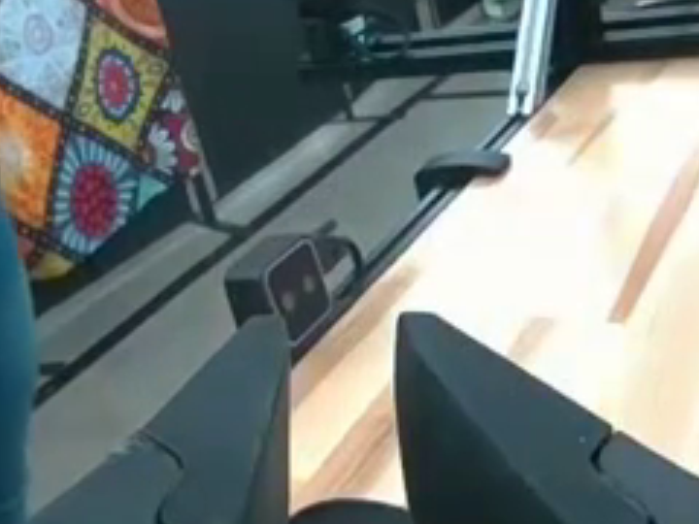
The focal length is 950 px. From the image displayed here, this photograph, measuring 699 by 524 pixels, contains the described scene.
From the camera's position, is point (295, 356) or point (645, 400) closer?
point (645, 400)

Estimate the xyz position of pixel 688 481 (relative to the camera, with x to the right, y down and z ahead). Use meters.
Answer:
(0.024, 0.015, 0.071)

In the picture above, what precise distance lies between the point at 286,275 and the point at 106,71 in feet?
7.687

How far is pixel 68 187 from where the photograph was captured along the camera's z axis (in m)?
2.529

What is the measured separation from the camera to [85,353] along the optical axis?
8.008 ft

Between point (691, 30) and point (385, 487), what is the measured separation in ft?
1.710

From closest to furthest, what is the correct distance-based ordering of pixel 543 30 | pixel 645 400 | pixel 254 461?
pixel 254 461 < pixel 645 400 < pixel 543 30

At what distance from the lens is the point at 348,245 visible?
532 mm

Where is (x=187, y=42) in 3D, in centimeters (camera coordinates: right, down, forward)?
(-51.9, -70.1, 294.1)

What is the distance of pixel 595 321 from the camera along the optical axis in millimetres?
455

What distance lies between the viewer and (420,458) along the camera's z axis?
0.320 ft

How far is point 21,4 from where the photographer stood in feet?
7.804

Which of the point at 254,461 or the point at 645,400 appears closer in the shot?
the point at 254,461

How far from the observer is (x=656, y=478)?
71mm

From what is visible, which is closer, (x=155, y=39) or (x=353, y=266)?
(x=353, y=266)

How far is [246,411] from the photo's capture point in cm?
7.9

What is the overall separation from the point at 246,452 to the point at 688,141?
23.10 inches

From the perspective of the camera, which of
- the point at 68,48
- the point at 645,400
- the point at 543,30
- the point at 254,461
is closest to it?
the point at 254,461

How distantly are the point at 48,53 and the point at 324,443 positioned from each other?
2288 mm

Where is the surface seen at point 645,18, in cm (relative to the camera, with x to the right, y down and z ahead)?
(24.3, -20.3, 79.9)

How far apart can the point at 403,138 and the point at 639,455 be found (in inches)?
135.60

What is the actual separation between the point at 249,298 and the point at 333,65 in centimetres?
52.7

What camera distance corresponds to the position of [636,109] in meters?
0.679
